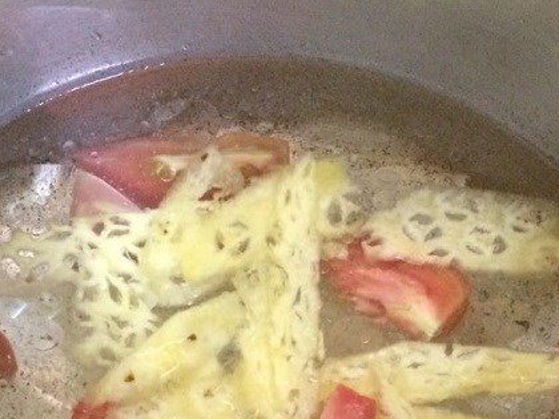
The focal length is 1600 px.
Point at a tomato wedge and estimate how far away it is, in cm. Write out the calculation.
Position in the image: (173, 157)
Edges: (77, 168), (288, 146)
Size in pixels = √((288 − 77)² + (168 − 146)²) = 212 px
True size ≈ 5.3 cm
Depth = focal length × true size / size in pixels = 1600 × 5.3 / 212 = 40.0 cm
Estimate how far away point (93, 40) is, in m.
0.41
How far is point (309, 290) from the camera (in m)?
0.37
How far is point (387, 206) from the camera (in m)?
0.39
